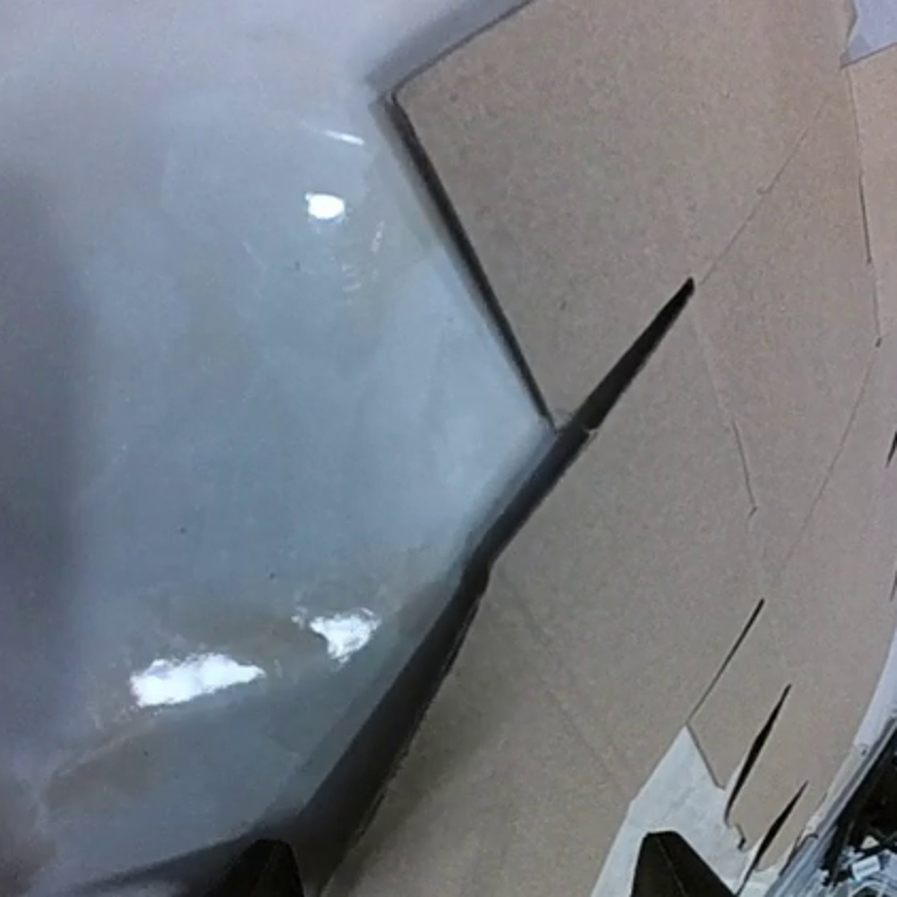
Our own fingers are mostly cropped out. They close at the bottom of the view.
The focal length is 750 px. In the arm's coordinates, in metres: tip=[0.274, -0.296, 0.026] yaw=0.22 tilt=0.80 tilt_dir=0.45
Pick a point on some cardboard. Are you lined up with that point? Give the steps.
Cardboard: at (666, 519)
Going straight down, the gripper lands at: (384, 816)
Offset right in the image ≈ 0.073 m
Offset up in the image ≈ 0.029 m
Image right, in the arm's axes = (cos(yaw), sin(yaw)) = (cos(0.22), sin(0.22)) = (0.976, 0.218)
Image up, in the arm's axes = (-sin(yaw), cos(yaw)) = (-0.218, 0.976)
Move = offset right × image right + offset up × image up = 0.073 × (0.976, 0.218) + 0.029 × (-0.218, 0.976) = (0.065, 0.044) m
Goal = tip + move = (0.274, -0.296) + (0.065, 0.044) = (0.339, -0.252) m
Length of the move = √(0.065² + 0.044²) = 0.078 m
Lined up (within 0.02 m)? 0.078 ≥ 0.02, so no
